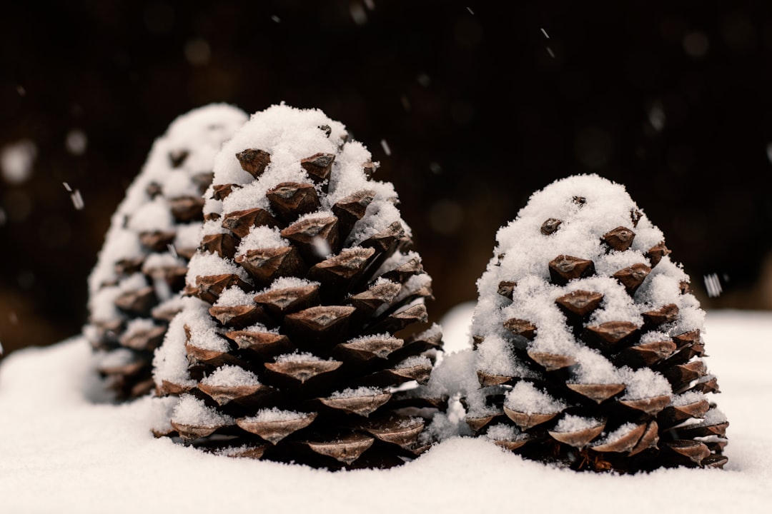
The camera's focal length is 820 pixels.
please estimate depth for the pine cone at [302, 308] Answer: around 27.3 centimeters
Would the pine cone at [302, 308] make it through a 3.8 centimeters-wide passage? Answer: no
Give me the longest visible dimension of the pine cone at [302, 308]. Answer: around 12.0 centimeters
